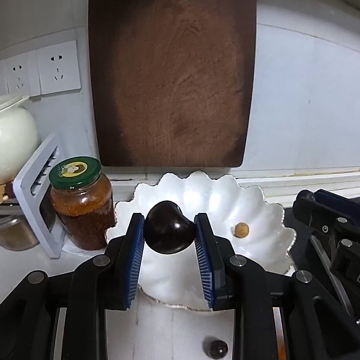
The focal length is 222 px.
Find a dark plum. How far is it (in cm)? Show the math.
Location: (169, 227)
Opposite edges: (149, 211), (184, 249)
Size in pixels = √((184 - 149)² + (249 - 211)²) = 52 px
True size ≈ 2.8 cm
Depth = focal length · true size / size in pixels = 222 · 2.8 / 52 = 12.0 cm
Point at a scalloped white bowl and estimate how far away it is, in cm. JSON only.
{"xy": [257, 206], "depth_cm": 37.5}
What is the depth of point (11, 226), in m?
0.283
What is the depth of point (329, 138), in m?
0.410
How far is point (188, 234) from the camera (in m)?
0.111
